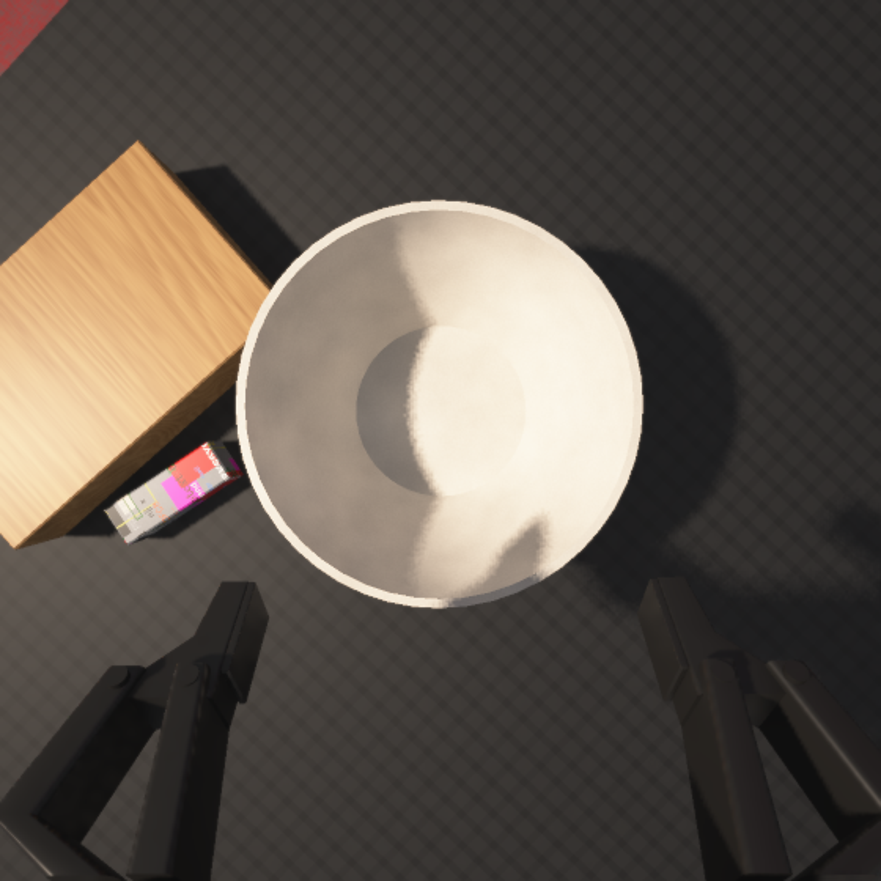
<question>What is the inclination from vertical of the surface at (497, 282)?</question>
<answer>Roughly 27°.</answer>
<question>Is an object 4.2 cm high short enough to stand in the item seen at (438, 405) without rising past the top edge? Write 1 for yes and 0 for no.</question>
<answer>1</answer>
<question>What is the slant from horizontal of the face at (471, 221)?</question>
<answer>Roughly 79°.</answer>
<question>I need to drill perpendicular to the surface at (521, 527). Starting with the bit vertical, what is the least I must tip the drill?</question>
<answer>Roughly 64°.</answer>
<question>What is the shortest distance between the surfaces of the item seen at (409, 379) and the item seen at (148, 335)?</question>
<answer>Roughly 1.9 cm.</answer>
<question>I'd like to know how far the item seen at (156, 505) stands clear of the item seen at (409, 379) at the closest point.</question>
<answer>Roughly 4.5 cm.</answer>
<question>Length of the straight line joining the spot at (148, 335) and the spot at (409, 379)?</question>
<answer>Roughly 11.6 cm.</answer>
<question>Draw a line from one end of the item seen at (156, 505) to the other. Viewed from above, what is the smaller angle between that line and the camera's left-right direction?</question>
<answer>Roughly 33°.</answer>
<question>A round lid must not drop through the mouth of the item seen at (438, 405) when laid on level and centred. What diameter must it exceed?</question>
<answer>Roughly 14.1 cm.</answer>
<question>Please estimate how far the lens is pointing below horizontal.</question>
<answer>Roughly 89°.</answer>
